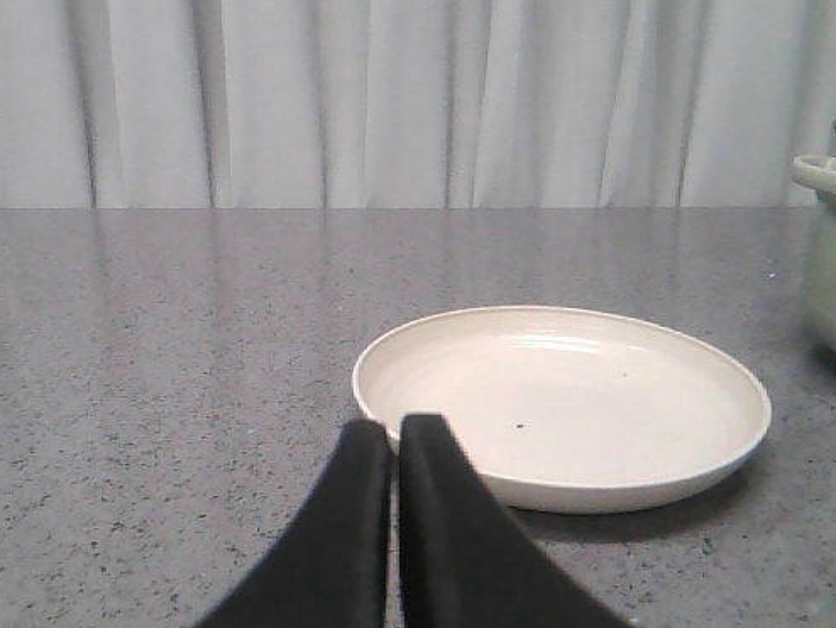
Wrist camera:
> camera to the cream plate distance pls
roughly 0.418 m
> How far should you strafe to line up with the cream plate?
0.100 m right
